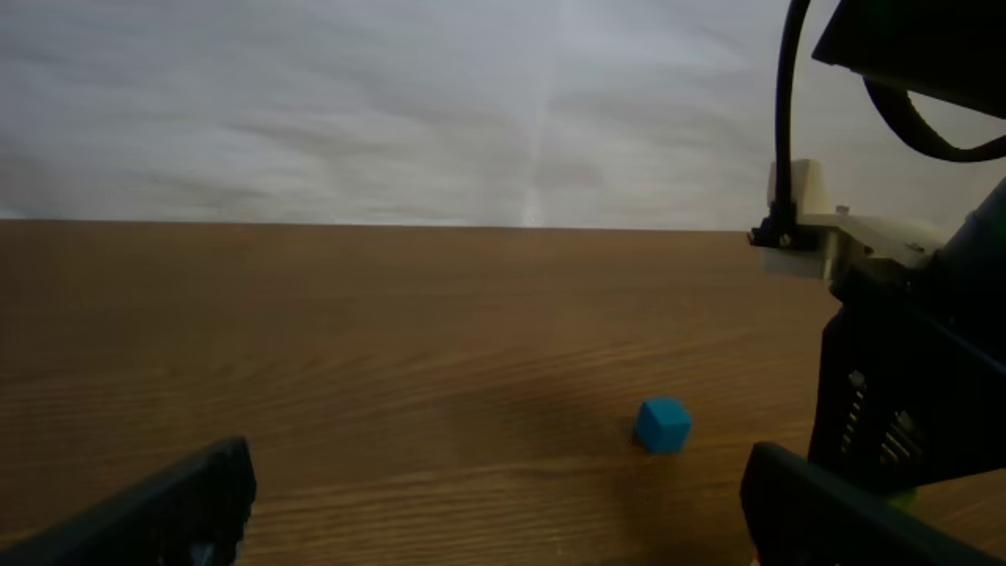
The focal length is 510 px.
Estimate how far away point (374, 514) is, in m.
0.288
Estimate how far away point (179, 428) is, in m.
0.321
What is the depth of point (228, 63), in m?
0.506
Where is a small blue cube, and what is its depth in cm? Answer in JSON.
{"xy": [664, 423], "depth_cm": 34.9}
